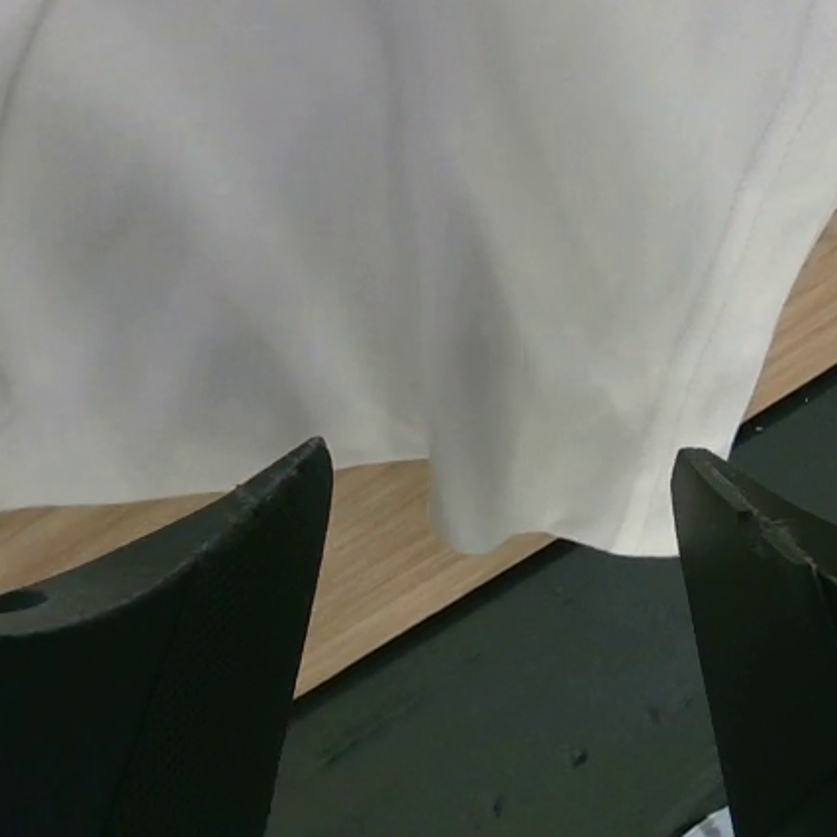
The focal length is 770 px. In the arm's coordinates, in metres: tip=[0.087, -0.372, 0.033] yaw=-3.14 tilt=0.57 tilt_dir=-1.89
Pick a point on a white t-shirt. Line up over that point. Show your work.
White t-shirt: pixel (465, 181)
Spot straight below the gripper: (489, 422)
Gap right in the image ~ -0.005 m
Gap up in the image ~ 0.052 m
Image right, in the arm's axes = (cos(yaw), sin(yaw)) = (cos(-3.14), sin(-3.14)) = (-1.000, -0.002)
Image up, in the arm's axes = (-sin(yaw), cos(yaw)) = (0.002, -1.000)
Move = gap right * image right + gap up * image up = -0.005 * (-1.000, -0.002) + 0.052 * (0.002, -1.000) = (0.005, -0.052) m
Target = tip + move = (0.087, -0.372) + (0.005, -0.052) = (0.092, -0.424) m
Distance to move = sqrt(0.005**2 + (-0.052)**2) = 0.052 m
Lined up to begin with (within 0.02 m)? 0.052 >= 0.02, so no
